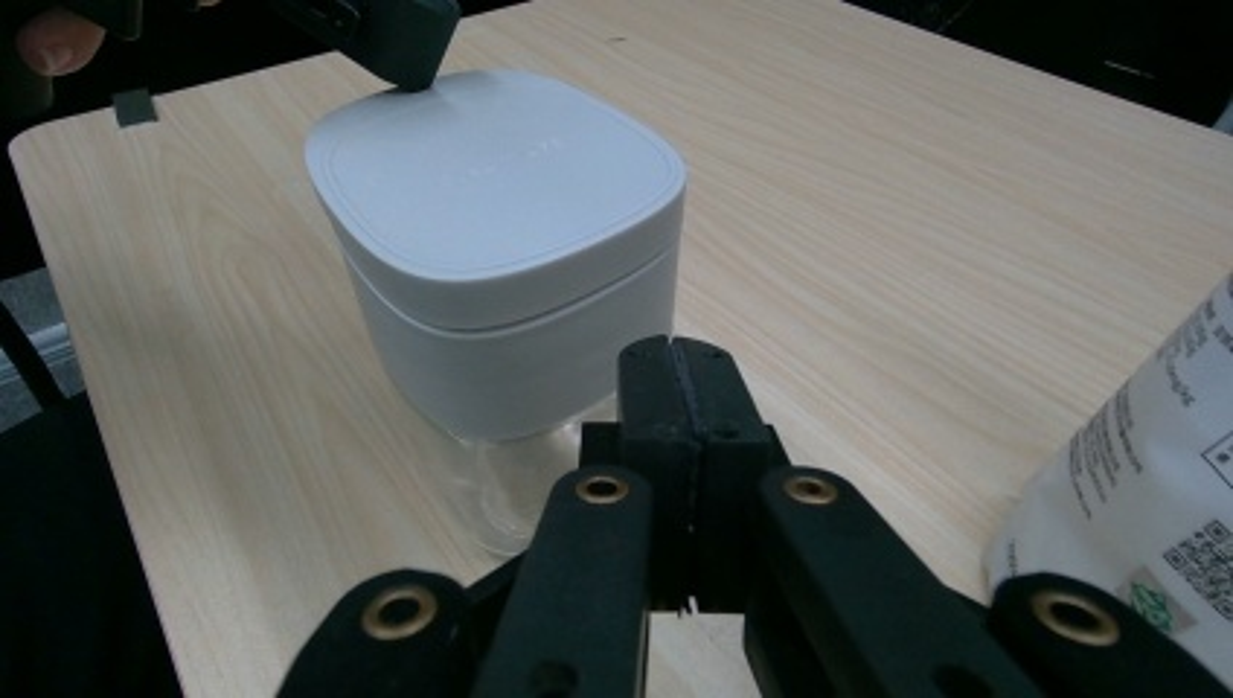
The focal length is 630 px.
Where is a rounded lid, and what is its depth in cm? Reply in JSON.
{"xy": [495, 219], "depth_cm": 12.9}
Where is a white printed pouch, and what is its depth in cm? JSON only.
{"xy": [1150, 449], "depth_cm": 13.2}
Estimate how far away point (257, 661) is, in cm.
17.6
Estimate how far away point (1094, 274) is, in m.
0.301
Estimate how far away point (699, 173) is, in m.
0.354
